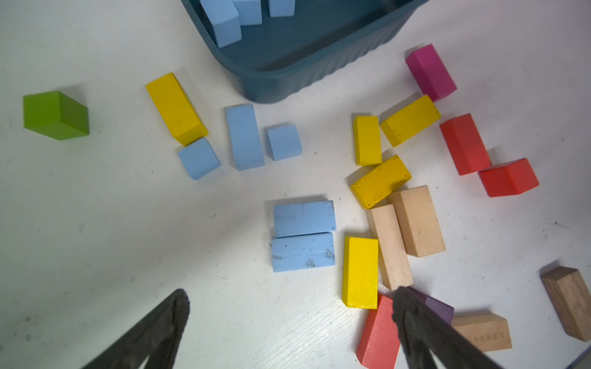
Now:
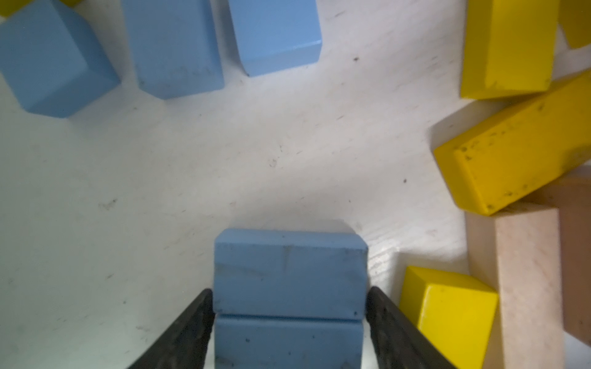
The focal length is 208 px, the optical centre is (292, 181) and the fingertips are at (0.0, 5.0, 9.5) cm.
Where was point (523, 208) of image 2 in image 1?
[382, 205]
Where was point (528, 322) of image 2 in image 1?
[392, 251]
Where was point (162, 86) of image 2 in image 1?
[244, 166]
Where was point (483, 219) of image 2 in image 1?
[368, 211]
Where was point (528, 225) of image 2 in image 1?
[383, 211]
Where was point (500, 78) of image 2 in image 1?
[365, 159]
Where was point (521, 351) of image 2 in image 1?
[392, 264]
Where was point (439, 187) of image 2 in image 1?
[354, 201]
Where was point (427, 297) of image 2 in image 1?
[350, 243]
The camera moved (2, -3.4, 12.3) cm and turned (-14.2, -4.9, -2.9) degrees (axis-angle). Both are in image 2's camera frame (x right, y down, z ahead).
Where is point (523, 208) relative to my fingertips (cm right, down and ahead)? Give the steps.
Match in image 1: (382, 205)
Lens distortion: small
Without the rotation = (382, 205) rotated by (14.2, 4.9, 2.9) degrees = (404, 158)
Parallax in x = 404 − 523 = -119 px
Pixels from centre = 404 − 292 = 112 px
Depth = (focal length × move right − pixels from centre × move ahead) / parallax = (208 × 2 − 112 × 12.3) / (-119) = (416 − 1377.6) / (-119) = -961.6 / (-119) = 8.1 cm
Right of the camera = (x − centre x) × depth / focal length = (523 − 292) × 8.1 / 208 = 9.0 cm
Down from the camera = (y − centre y) × depth / focal length = (208 − 181) × 8.1 / 208 = 1.1 cm
From the fingertips = (right, down, depth) − fingertips = (9.0, 1.1, 8.1) − (0.0, 5.0, 9.5) = (9.0, -3.9, -1.4) cm
Would closing now pinch that exact spot? no
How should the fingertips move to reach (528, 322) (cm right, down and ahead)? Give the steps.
Match in image 1: (392, 251)
Lens distortion: small
Without the rotation = (392, 251) rotated by (14.2, 4.9, 2.9) degrees = (406, 204)
Parallax in x = 406 − 528 = -122 px
Pixels from centre = 406 − 292 = 114 px
Depth = (focal length × move right − pixels from centre × move ahead) / parallax = (208 × 2 − 114 × 12.3) / (-122) = (416 − 1402.2) / (-122) = -986.2 / (-122) = 8.1 cm
Right of the camera ≈ 9.2 cm
Down from the camera ≈ 5.2 cm
From the fingertips = (right, down, depth) − fingertips = (9.2, 5.2, 8.1) − (0.0, 5.0, 9.5) = (9.2, 0.2, -1.4) cm
Would closing now pinch that exact spot? no
